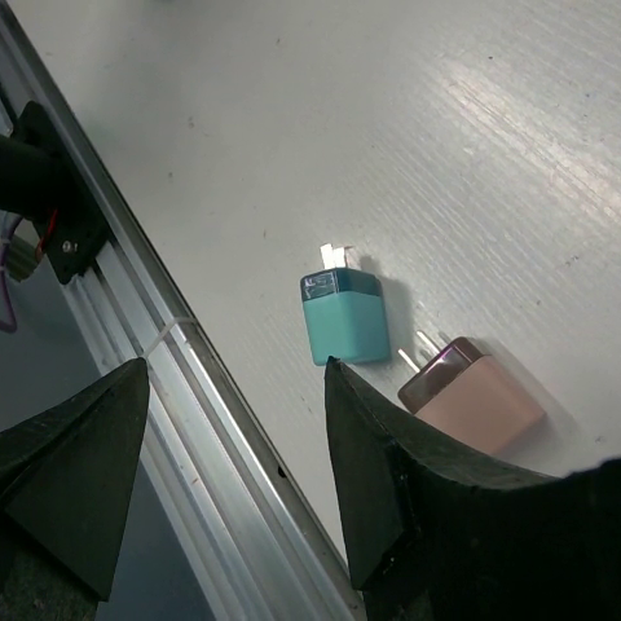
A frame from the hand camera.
Input: hmm, the teal plug... left of my hand or right?
Output: Right.
Input: How much approach distance remains between the fingertips and the teal plug?
Output: 0.072 m.
